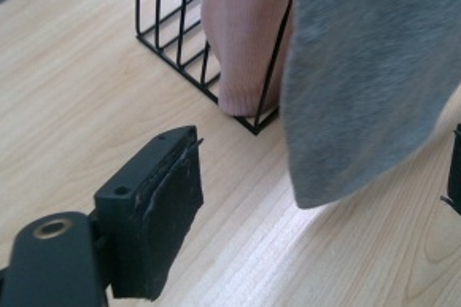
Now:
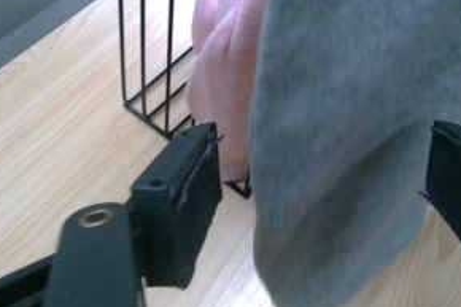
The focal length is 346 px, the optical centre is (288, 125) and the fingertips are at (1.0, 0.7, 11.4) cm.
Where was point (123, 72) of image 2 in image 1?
[137, 6]
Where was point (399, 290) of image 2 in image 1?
[410, 234]
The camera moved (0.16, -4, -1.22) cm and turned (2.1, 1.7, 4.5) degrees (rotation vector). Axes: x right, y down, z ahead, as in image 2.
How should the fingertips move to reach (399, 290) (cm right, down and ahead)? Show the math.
Match in image 1: (410, 234)
Lens distortion: small
With the camera's turn undone = (410, 234) rotated by (-2.1, -1.7, -4.5) degrees = (409, 237)
Parallax in y = 237 - 290 = -53 px
Pixels from centre = 237 - 125 = 112 px
Depth = (focal length · move down - pixels from centre · move ahead) / parallax = (346 · (-4) - 112 · (-1.22)) / (-53) = (-1384 - (-136.64)) / (-53) = -1247.36 / (-53) = 23.5 cm
Right of the camera = (x - centre x) · depth / focal length = (399 - 288) · 23.5 / 346 = 7.5 cm
Down from the camera = (y - centre y) · depth / focal length = (290 - 125) · 23.5 / 346 = 11.2 cm
Offset = (right, down, depth) - fingertips = (7.5, 11.2, 23.5) - (1.0, 0.7, 11.4) = (6.5, 10.5, 12.1) cm
If I closed now, would that point be between the fingertips? no
